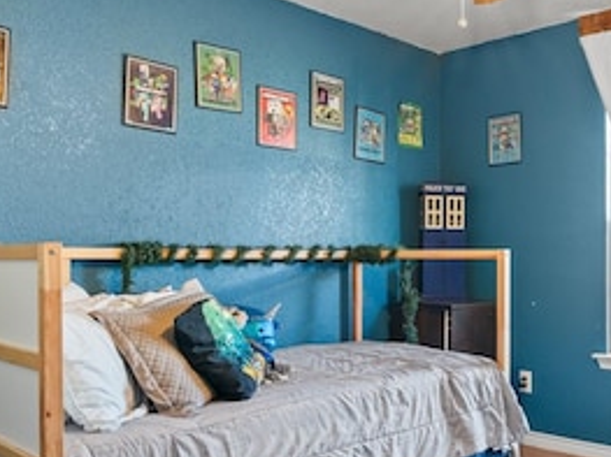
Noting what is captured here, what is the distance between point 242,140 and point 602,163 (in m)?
1.86

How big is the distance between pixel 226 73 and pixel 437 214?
1.41 m

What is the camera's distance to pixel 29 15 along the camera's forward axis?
2878 mm

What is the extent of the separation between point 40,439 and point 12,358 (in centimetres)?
27

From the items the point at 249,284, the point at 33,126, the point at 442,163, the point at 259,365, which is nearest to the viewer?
the point at 259,365

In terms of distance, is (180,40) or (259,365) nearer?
(259,365)

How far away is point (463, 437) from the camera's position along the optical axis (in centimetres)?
264

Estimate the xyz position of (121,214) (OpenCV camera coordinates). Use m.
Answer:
(-0.72, -0.05, 3.08)

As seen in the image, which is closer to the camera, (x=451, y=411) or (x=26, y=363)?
(x=26, y=363)

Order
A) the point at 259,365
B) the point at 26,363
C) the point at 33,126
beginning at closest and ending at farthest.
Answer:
the point at 26,363, the point at 259,365, the point at 33,126

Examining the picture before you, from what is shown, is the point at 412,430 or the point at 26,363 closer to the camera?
the point at 26,363

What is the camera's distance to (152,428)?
77.3 inches

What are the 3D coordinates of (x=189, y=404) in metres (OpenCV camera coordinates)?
(-0.33, 0.54, 2.16)

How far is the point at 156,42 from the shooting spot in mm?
3197

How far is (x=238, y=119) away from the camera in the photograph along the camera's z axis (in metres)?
3.44

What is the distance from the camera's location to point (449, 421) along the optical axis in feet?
8.64

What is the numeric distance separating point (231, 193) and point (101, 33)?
33.3 inches

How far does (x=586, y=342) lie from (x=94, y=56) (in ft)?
8.84

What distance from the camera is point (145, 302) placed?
8.45ft

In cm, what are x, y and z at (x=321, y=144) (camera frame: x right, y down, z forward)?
(12, -44, 375)

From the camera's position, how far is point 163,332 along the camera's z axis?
229cm

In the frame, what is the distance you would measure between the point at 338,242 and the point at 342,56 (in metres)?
1.03

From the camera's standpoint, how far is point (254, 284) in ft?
11.3
